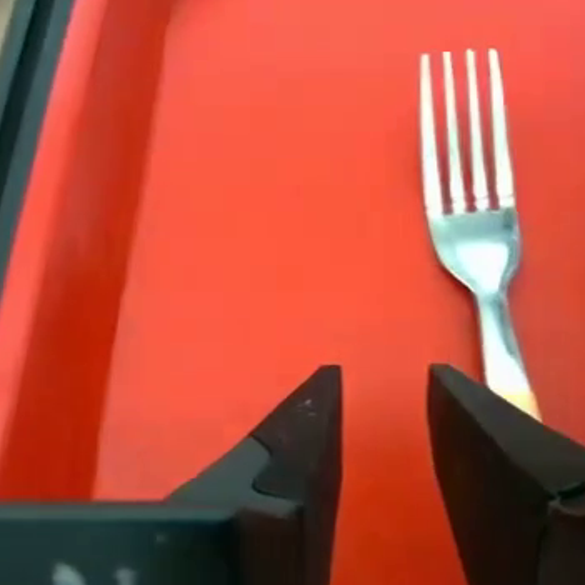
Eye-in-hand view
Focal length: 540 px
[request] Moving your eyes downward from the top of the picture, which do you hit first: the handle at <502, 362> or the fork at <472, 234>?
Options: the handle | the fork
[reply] the fork
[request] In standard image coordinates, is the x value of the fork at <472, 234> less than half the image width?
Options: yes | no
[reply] no
